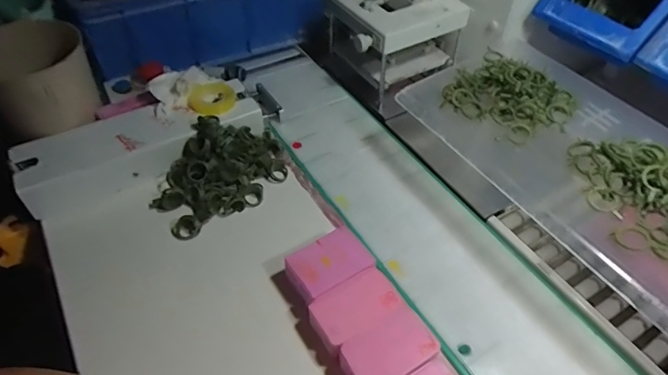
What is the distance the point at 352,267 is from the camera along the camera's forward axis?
40.9cm

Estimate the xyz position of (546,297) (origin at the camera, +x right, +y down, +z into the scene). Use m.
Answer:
(0.188, 0.098, 0.416)

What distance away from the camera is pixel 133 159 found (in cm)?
48.9

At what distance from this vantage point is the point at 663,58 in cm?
43.0

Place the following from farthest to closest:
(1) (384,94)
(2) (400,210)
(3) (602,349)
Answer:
(1) (384,94)
(2) (400,210)
(3) (602,349)

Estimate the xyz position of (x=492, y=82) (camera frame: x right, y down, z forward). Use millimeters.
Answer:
(152, -101, 451)

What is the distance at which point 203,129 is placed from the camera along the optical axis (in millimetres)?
494

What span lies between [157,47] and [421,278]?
44.9 cm

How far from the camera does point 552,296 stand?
16.48 inches

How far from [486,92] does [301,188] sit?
0.680ft

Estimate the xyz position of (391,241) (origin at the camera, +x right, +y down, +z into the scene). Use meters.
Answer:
(0.055, 0.052, 0.451)

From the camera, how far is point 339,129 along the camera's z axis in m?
0.556

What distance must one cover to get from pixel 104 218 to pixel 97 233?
0.017 meters

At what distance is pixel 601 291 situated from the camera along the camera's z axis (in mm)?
432

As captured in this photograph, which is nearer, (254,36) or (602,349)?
(602,349)

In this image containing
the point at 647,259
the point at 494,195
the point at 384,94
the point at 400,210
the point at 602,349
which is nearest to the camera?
the point at 647,259

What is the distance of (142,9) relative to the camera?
0.538 metres

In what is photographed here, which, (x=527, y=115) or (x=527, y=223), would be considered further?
(x=527, y=223)

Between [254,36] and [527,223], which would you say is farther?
[254,36]

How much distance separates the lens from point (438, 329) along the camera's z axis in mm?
395

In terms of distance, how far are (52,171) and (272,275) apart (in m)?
0.242

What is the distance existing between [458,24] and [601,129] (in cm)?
23.1

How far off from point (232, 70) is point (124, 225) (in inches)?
9.51
